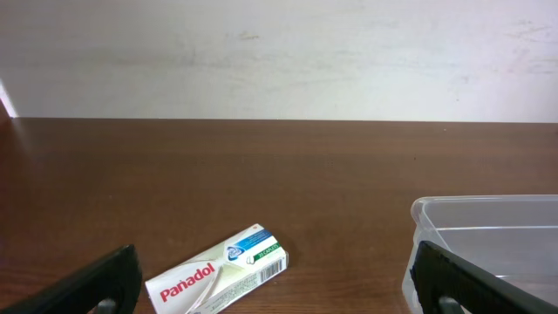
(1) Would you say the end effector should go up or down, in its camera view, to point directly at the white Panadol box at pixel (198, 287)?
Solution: down
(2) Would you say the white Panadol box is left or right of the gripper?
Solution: left
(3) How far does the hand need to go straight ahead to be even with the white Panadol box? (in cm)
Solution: 9.5
